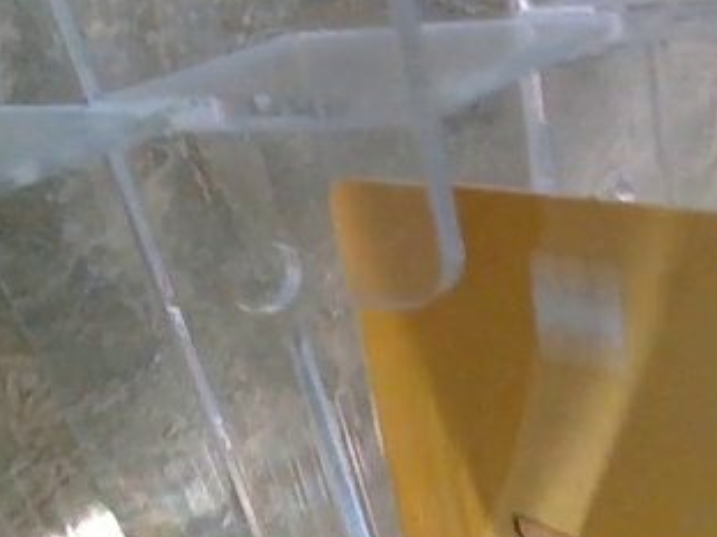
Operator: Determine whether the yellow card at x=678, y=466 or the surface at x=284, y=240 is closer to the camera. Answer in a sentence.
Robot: The nearer to the camera, of the yellow card at x=678, y=466 and the surface at x=284, y=240, is the yellow card at x=678, y=466.
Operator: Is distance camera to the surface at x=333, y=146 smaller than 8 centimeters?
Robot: nope
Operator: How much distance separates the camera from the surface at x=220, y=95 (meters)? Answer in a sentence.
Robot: From the lens, the surface at x=220, y=95 is about 0.109 meters away.
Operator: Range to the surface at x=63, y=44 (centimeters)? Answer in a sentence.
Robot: The surface at x=63, y=44 appears at a camera distance of 9.6 centimeters.
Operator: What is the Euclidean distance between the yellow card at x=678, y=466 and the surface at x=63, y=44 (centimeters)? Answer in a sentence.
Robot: The vector from the yellow card at x=678, y=466 to the surface at x=63, y=44 has a length of 7.1 centimeters.
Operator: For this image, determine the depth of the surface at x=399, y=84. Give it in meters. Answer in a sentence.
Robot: From the viewpoint of this photo, the surface at x=399, y=84 is 0.126 meters away.
